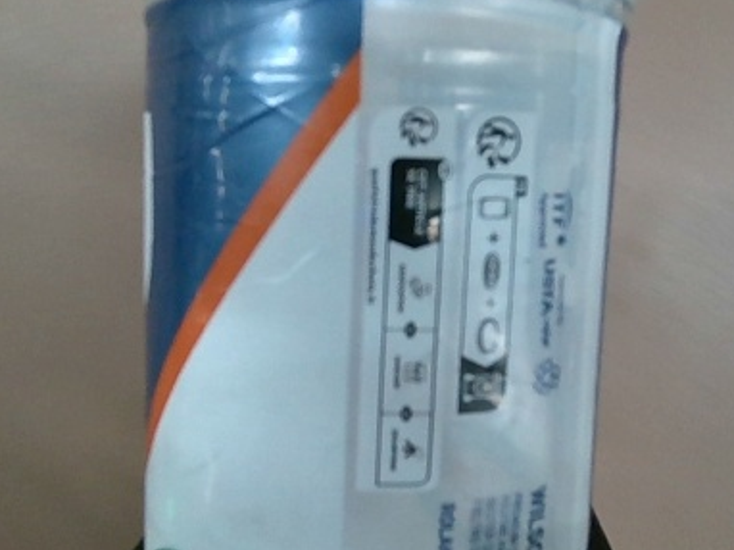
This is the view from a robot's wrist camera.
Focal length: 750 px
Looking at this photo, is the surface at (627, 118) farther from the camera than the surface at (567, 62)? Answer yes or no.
yes
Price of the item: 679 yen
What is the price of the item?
679 yen
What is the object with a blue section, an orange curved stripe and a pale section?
It is a cylindrical container, which looks like a tennis ball can.
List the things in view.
A labelled cylindrical container, plain brownish background
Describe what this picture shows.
A slightly blurry close-up shows a shiny cylindrical container with blue, orange and pale areas and sideways printed recycling labels, against a plain brownish background.
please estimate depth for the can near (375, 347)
about 93mm
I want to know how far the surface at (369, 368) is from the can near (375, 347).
about 3mm
